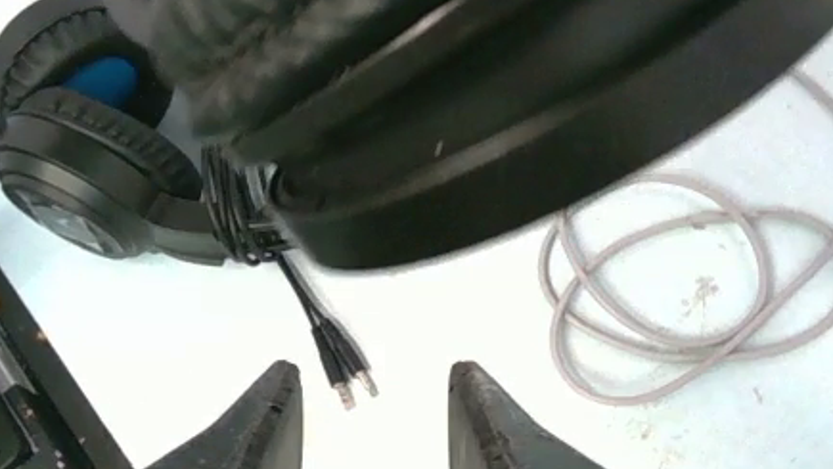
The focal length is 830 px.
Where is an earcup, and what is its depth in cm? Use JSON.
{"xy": [152, 156], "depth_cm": 39.9}
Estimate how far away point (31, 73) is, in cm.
41.2
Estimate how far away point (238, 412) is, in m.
0.12
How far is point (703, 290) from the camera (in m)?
0.39
